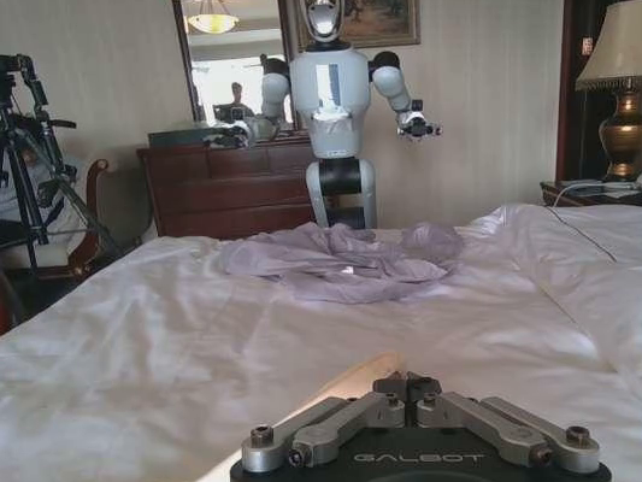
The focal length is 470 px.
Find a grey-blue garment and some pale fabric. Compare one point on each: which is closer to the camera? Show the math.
Grey-blue garment: at (339, 263), depth ≈ 106.9 cm
Pale fabric: at (142, 377), depth ≈ 68.1 cm
Compare the depths: 68.1 < 106.9
Answer: pale fabric
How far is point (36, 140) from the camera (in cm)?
170.5
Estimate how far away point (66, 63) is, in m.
3.028
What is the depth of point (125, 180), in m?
2.789
